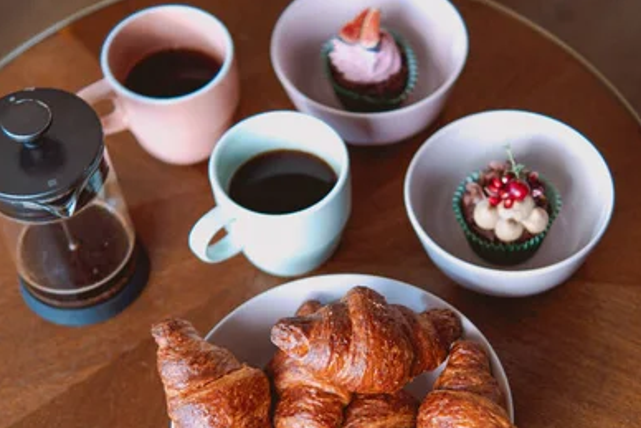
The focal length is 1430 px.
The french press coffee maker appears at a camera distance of 89.7 centimetres.
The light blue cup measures 9.8 centimetres across.
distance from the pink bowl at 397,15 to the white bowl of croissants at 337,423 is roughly 37.1 centimetres
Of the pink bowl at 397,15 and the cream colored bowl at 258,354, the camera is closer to the cream colored bowl.
